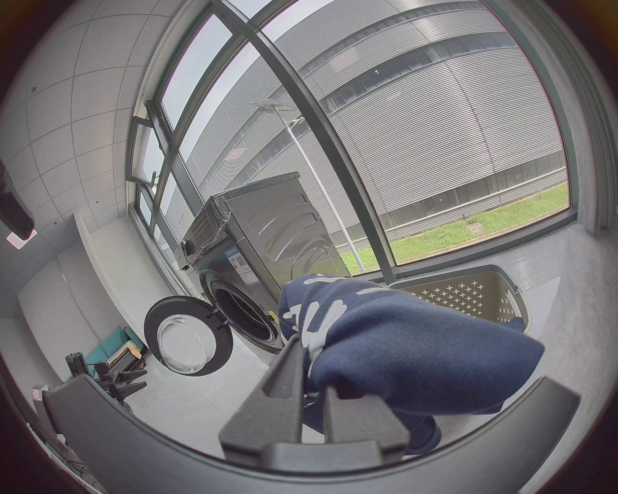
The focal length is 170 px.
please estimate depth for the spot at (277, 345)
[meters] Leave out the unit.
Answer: 0.587
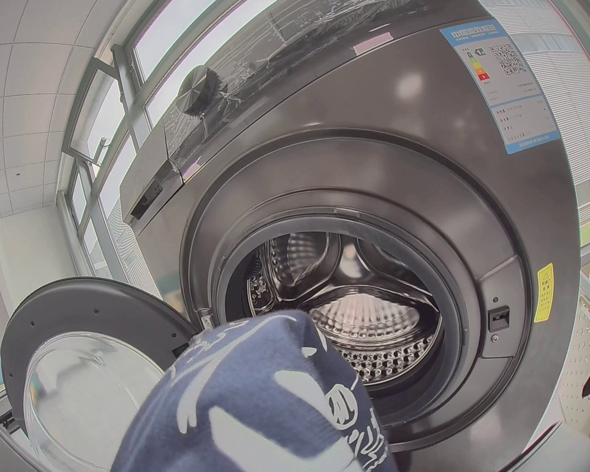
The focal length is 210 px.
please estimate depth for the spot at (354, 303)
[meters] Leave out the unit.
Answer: 0.504
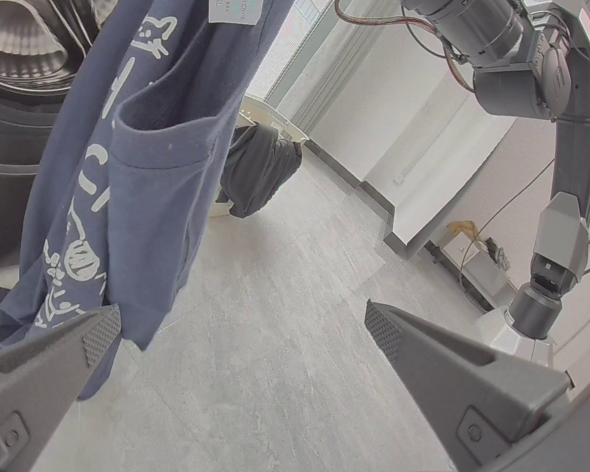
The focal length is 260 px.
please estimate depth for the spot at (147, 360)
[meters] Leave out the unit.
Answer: 0.422
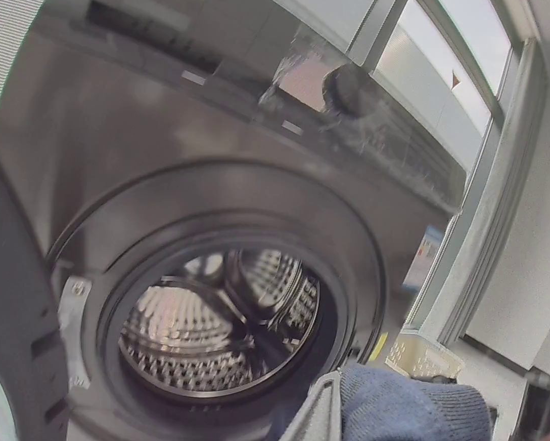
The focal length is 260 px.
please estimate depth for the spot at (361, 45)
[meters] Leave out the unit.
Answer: 1.000
